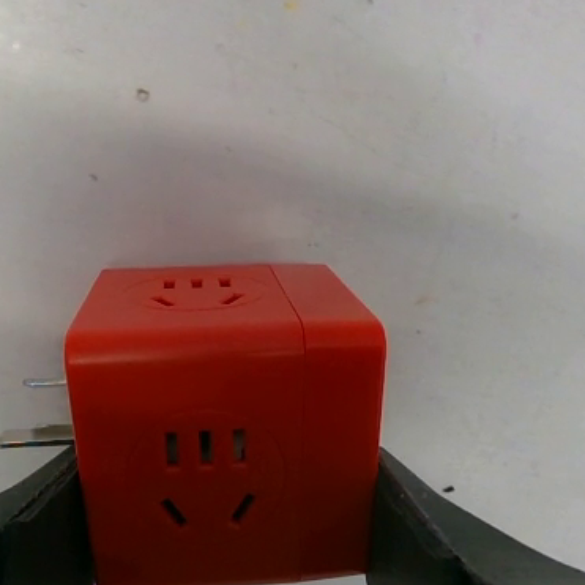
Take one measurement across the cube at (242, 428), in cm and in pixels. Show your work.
Actual size ≈ 5.6 cm
Endpoints: (75, 433), (380, 425)
Apparent size = √((380 - 75)² + (433 - 425)²) = 305 px
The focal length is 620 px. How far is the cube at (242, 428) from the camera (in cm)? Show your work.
Distance from the camera = focal length · actual size / apparent size = 620 · 5.6 / 305 = 11.4 cm
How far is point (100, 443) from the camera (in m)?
0.109
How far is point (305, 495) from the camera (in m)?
0.119
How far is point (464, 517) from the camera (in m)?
0.097
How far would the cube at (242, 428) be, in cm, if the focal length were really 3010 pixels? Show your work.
Distance from the camera = focal length · actual size / apparent size = 3010 · 5.6 / 305 = 55.3 cm
